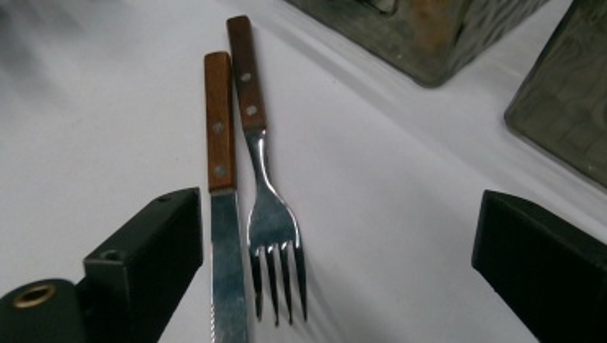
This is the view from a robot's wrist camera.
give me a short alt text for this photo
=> a knife and fork with brown handles lie side by side on a white surface between two black gripper fingers.
Are the camera and the wooden-handled steel knife located at (223, 229) more than 40 cm apart? Reply YES or NO.
=> NO
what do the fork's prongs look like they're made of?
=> shiny metal, probably steel
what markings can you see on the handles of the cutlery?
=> the handles have small round silvery rivets on them.
